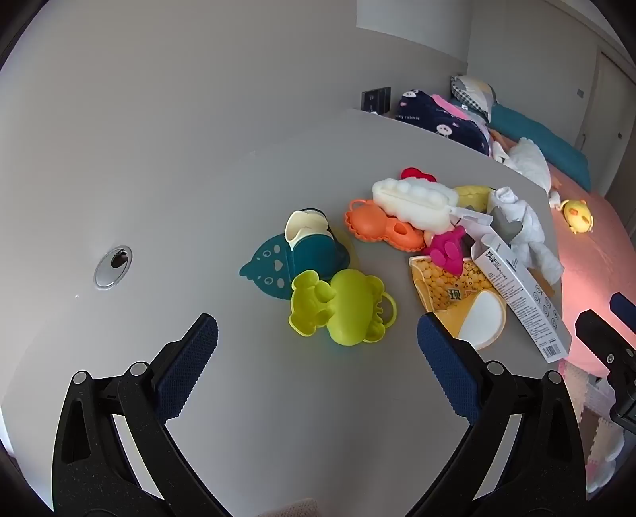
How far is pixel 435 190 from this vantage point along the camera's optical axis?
19.1 centimetres

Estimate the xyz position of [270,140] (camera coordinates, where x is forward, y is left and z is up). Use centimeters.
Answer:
(38.9, 8.3, 19.7)

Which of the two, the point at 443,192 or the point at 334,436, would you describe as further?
the point at 443,192

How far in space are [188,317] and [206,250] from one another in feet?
0.251

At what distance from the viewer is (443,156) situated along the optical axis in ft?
1.224

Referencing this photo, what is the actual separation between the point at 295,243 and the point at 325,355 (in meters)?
0.085

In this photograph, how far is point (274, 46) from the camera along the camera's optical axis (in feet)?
0.905

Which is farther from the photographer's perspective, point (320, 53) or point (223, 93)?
point (320, 53)

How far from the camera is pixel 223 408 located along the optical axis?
5.45 inches

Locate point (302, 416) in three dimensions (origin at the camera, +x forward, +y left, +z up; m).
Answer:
(0.138, 0.011, -0.109)

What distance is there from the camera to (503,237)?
0.189 metres

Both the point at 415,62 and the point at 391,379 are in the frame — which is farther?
the point at 415,62

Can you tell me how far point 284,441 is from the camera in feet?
0.412

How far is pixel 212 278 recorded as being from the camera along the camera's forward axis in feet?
0.691

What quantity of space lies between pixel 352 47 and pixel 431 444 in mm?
657

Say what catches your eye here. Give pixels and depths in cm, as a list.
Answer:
- box (521, 296): 15.4 cm
- cup (457, 294): 18.3 cm
- lime green toy (342, 304): 16.2 cm

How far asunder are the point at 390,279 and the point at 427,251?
4.5 centimetres

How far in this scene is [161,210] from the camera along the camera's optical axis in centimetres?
27.8
